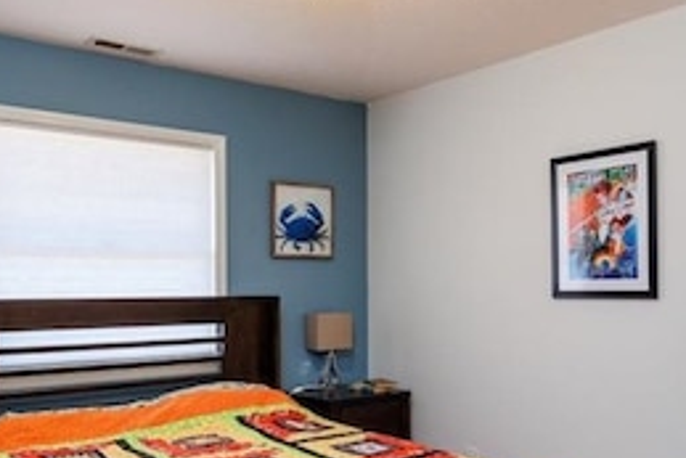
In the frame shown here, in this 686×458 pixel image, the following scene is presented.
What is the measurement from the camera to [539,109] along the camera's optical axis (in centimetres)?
393

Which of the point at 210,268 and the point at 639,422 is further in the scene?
the point at 210,268

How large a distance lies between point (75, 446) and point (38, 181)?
4.42 feet

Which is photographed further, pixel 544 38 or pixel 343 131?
pixel 343 131

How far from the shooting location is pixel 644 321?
3391mm

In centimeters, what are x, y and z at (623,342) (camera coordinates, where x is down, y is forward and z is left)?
(53, 346, -129)

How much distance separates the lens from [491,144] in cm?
416

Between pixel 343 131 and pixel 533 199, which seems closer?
pixel 533 199

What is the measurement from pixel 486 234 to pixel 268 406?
150cm

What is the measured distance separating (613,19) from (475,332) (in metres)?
1.71

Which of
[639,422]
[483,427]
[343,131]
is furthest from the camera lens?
[343,131]

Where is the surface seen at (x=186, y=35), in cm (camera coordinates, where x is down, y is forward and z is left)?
(-90, 364, 74)

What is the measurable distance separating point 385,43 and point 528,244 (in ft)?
4.10

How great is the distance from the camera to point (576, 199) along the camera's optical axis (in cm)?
371

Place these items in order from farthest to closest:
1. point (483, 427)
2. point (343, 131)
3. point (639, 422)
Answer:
1. point (343, 131)
2. point (483, 427)
3. point (639, 422)

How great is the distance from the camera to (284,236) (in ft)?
14.8

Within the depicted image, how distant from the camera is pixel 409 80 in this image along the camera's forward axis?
450 centimetres

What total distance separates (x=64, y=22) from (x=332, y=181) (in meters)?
1.90

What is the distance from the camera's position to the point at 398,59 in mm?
4088

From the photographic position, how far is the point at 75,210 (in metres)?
3.75

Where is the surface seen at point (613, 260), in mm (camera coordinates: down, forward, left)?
(159, 3524, -1252)

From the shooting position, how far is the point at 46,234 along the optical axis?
3.67m

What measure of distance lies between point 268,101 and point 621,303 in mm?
2298
